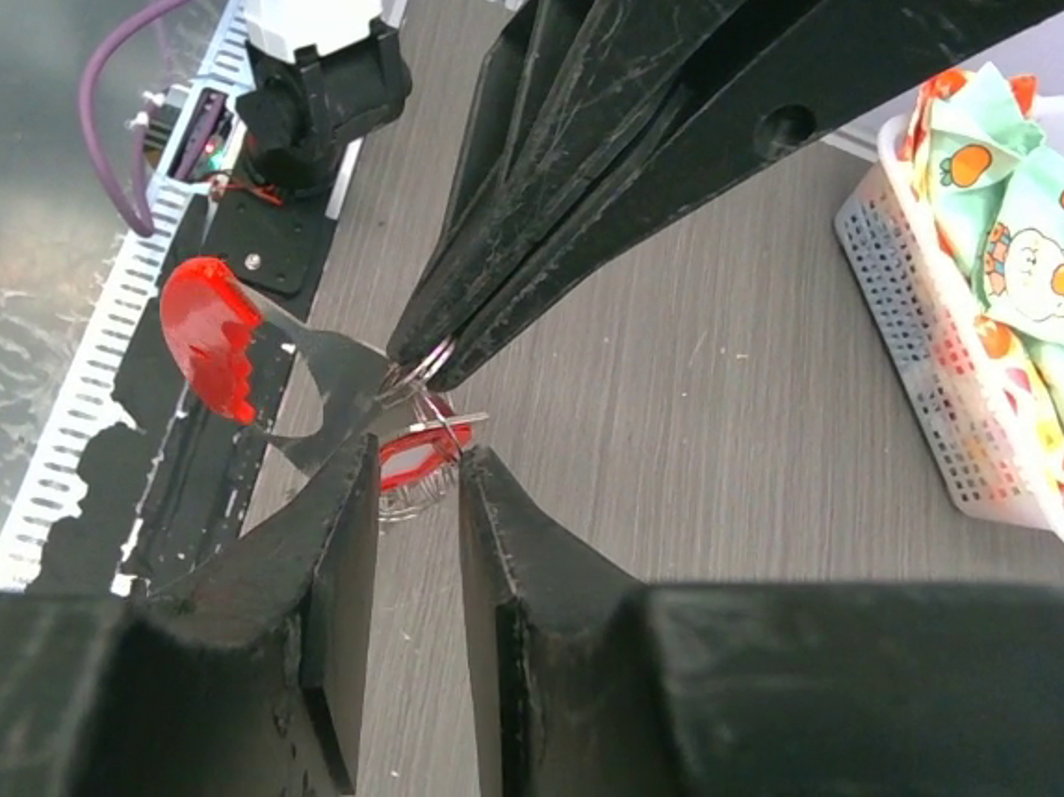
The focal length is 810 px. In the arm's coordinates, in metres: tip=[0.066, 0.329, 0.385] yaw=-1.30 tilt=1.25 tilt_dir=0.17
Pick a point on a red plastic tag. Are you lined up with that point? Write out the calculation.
Red plastic tag: pixel (208, 314)
Spot straight below the gripper: (238, 600)
Gap right in the picture: about -0.038 m
Gap up in the picture: about 0.046 m
Picture right, in the arm's axes = (cos(yaw), sin(yaw)) = (cos(-1.30), sin(-1.30)) = (0.267, -0.964)
Picture up, in the arm's axes = (-sin(yaw), cos(yaw)) = (0.964, 0.267)
Move = gap right * picture right + gap up * picture up = -0.038 * (0.267, -0.964) + 0.046 * (0.964, 0.267) = (0.034, 0.049) m
Goal = tip + move = (0.066, 0.329) + (0.034, 0.049) = (0.100, 0.378) m
Length of the move = sqrt(0.034^2 + 0.049^2) = 0.060 m
Lined up (within 0.02 m)? 0.060 >= 0.02, so no
